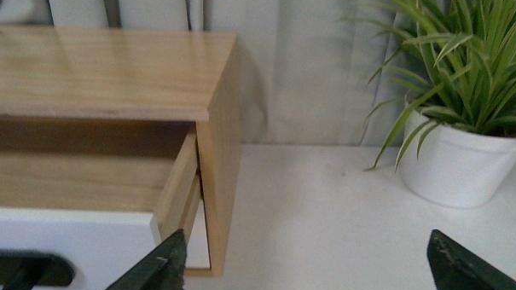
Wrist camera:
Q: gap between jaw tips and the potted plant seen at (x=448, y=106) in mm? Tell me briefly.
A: The potted plant seen at (x=448, y=106) is 427 mm away.
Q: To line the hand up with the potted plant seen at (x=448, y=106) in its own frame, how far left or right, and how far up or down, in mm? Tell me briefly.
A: Shift 224 mm right and 91 mm down.
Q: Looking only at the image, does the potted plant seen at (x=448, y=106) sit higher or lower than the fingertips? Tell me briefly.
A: The potted plant seen at (x=448, y=106) is higher in the image.
